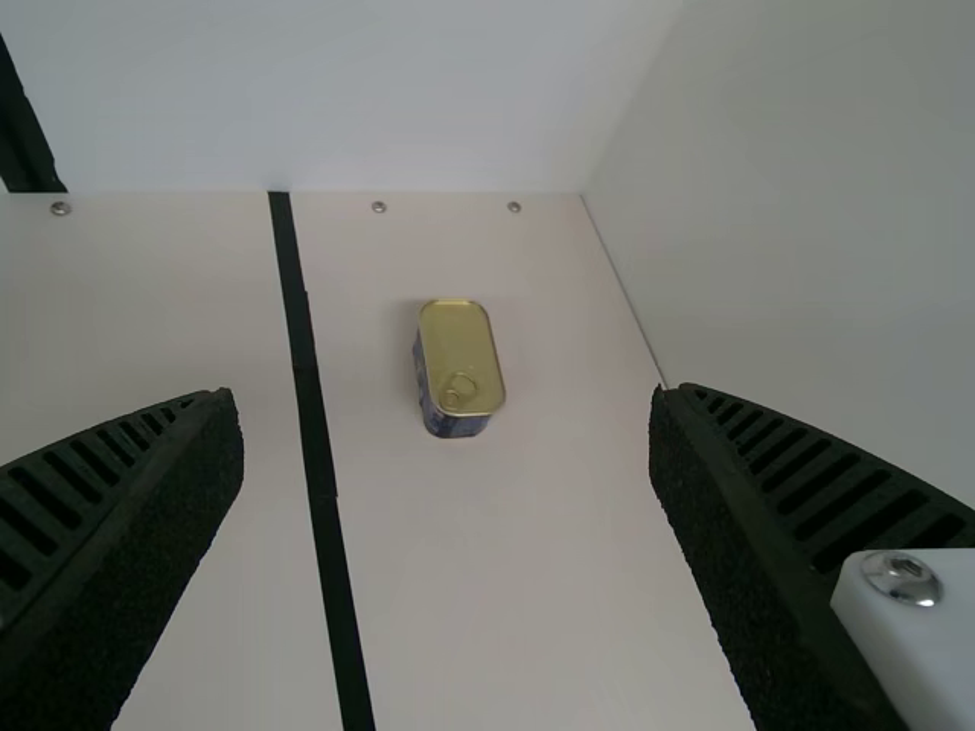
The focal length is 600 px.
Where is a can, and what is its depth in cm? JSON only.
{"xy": [454, 357], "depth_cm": 44.5}
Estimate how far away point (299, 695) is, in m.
0.347
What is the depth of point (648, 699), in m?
0.399
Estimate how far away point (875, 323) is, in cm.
36.9
